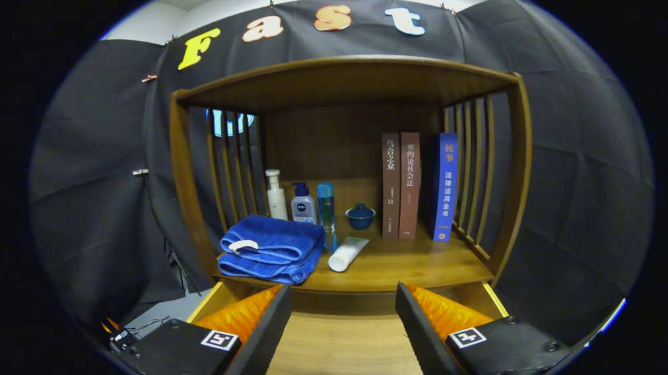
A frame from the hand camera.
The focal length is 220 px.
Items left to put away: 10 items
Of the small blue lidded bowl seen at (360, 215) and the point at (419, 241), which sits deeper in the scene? small blue lidded bowl seen at (360, 215)
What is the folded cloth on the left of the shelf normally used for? It looks like a towel, which is normally used for drying things.
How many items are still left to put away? There are 10 items left to put away.
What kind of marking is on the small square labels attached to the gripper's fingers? They have a black-and-white blocky pattern, like a printed marker code.
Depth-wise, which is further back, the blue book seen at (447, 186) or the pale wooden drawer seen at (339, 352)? blue book
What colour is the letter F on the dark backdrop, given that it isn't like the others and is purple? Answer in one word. Yellow
